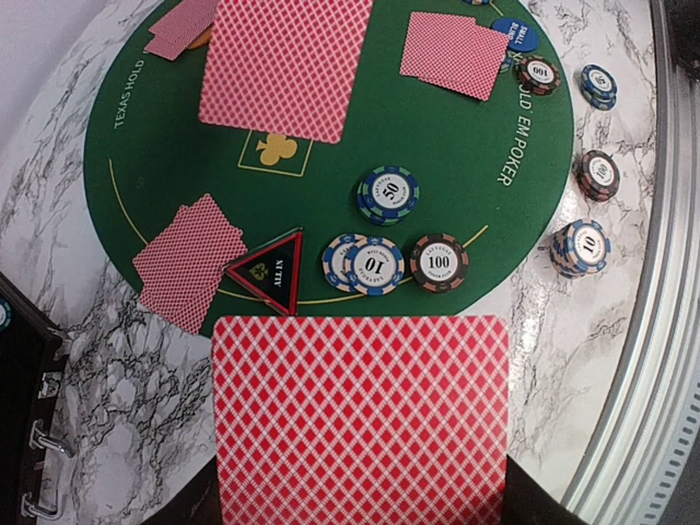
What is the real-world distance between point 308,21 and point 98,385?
12.47 inches

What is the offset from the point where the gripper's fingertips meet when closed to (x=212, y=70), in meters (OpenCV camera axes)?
(-0.061, -0.136, 0.037)

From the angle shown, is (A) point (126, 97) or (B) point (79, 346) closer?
(B) point (79, 346)

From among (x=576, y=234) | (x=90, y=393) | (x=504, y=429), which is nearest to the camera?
(x=504, y=429)

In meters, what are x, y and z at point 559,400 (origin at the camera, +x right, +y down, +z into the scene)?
(0.154, 0.099, 0.240)

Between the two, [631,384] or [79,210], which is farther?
[79,210]

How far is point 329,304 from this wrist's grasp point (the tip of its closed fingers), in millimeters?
169

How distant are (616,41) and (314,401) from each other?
0.47m

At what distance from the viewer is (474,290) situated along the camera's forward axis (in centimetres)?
25.5

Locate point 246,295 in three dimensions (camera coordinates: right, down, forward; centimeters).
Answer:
(-8.0, 1.9, 26.2)

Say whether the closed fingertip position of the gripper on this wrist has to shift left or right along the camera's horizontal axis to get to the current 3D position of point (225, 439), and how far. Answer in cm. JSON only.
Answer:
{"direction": "left", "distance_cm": 2.9}

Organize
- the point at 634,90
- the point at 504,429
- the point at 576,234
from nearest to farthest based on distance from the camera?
the point at 504,429
the point at 576,234
the point at 634,90

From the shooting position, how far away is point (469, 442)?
0.07 meters

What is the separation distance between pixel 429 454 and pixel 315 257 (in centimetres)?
20.6

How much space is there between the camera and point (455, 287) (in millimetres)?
245

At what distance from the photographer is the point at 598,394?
238 millimetres

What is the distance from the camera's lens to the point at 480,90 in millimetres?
275

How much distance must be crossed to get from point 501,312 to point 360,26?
0.682 feet

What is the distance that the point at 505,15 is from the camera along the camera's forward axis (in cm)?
29.6

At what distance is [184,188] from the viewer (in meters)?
0.28

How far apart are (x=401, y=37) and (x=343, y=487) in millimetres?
348

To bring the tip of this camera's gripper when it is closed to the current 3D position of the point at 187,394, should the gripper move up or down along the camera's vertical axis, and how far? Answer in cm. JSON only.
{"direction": "down", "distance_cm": 4.3}

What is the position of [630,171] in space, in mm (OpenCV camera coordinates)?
(251, -90, 266)

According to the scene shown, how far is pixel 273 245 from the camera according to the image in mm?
262

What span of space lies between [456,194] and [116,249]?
0.939ft

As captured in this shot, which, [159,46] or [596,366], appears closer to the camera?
[596,366]

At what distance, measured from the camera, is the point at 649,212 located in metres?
0.26
